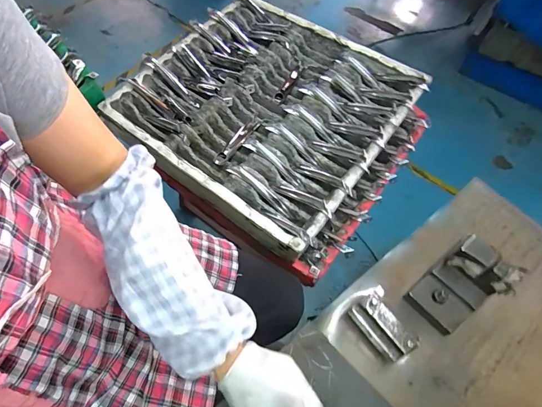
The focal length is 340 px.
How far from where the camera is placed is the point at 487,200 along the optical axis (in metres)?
0.56

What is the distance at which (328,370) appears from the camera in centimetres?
42.2

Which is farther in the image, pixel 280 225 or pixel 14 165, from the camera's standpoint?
pixel 280 225

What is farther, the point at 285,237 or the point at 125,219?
the point at 285,237

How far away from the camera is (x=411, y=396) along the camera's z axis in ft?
1.38

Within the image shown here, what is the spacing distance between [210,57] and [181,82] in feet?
0.37

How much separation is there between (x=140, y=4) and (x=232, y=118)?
1576 millimetres

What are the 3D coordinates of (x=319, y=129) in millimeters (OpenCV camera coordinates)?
(100, -163, 772)

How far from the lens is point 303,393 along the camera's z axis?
340 millimetres

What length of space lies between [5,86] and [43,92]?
2.9 cm

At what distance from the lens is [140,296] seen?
351 millimetres

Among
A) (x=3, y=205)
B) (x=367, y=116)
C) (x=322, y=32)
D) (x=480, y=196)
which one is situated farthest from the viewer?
(x=322, y=32)

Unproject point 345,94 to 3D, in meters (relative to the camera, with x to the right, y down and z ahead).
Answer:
(0.168, -0.258, 0.833)

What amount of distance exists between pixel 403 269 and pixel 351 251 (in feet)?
0.84

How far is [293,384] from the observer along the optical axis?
1.129ft

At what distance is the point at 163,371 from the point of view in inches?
17.60

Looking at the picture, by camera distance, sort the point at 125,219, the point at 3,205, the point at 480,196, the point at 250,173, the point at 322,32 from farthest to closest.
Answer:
the point at 322,32, the point at 250,173, the point at 480,196, the point at 125,219, the point at 3,205

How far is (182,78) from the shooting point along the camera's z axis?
2.649ft

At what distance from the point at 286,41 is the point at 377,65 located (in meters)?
0.23

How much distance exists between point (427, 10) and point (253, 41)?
5.139 ft

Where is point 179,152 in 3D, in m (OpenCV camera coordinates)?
(-0.198, -0.110, 0.710)

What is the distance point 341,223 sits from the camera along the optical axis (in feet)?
2.63

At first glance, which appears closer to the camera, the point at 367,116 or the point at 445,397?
the point at 445,397
